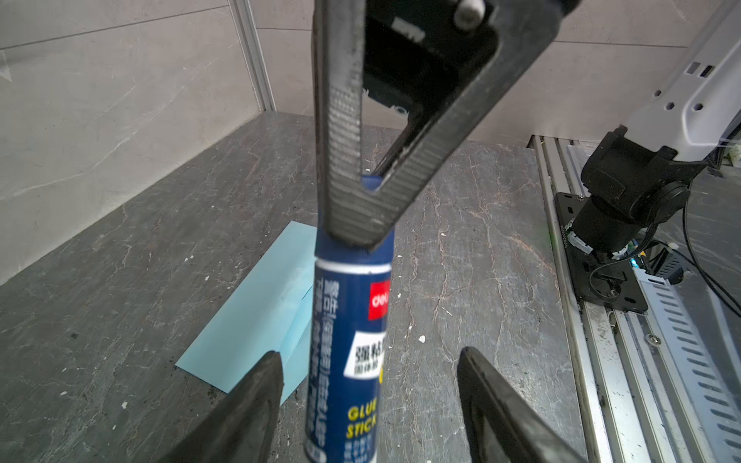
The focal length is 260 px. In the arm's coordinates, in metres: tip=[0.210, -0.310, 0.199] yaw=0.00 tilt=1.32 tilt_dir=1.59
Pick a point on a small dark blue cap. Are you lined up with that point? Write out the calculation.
Small dark blue cap: pixel (333, 249)
Where the gripper would land if lowered vertically: (368, 368)
Offset right in the image ≈ -0.007 m
Offset up in the image ≈ 0.013 m
Image right, in the arm's axes = (cos(yaw), sin(yaw)) = (cos(0.00), sin(0.00)) = (1.000, 0.000)
Image up, in the arm's axes = (-sin(yaw), cos(yaw)) = (0.000, 1.000)
Move = offset right * image right + offset up * image up = -0.007 * (1.000, 0.000) + 0.013 * (0.000, 1.000) = (-0.007, 0.013) m
Target = tip + move = (0.210, -0.310) + (-0.007, 0.013) = (0.203, -0.297) m
Length of the move = sqrt((-0.007)^2 + 0.013^2) = 0.015 m
Lined up (within 0.02 m)? 0.015 < 0.02, so yes
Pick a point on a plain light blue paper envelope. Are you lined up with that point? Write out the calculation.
Plain light blue paper envelope: pixel (261, 322)
Where the gripper would land if lowered vertically: (368, 368)
Offset right in the image ≈ -0.136 m
Offset up in the image ≈ 0.119 m
Image right, in the arm's axes = (cos(yaw), sin(yaw)) = (cos(0.00), sin(0.00)) = (1.000, 0.000)
Image up, in the arm's axes = (-sin(yaw), cos(yaw)) = (0.000, 1.000)
Move = offset right * image right + offset up * image up = -0.136 * (1.000, 0.000) + 0.119 * (0.000, 1.000) = (-0.136, 0.119) m
Target = tip + move = (0.210, -0.310) + (-0.136, 0.119) = (0.074, -0.191) m
Length of the move = sqrt((-0.136)^2 + 0.119^2) = 0.181 m
Lined up (within 0.02 m)? 0.181 >= 0.02, so no
